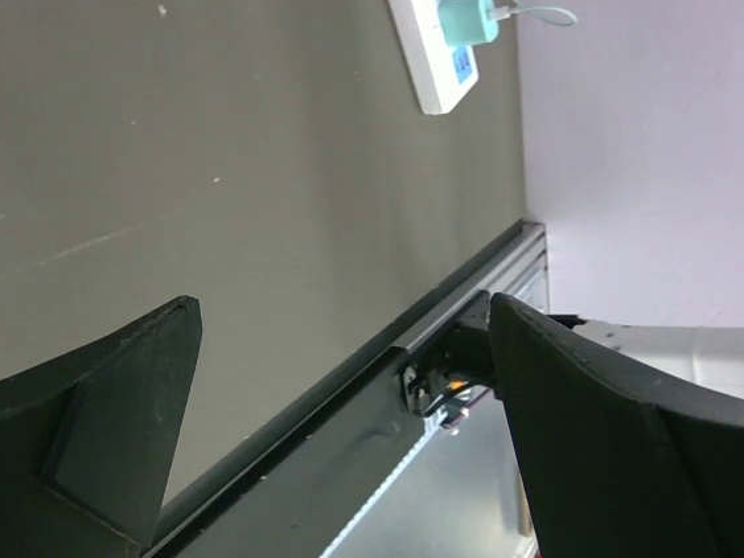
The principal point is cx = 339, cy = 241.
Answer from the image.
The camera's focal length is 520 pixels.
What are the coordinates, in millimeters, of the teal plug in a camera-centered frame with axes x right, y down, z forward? (114, -201, 459)
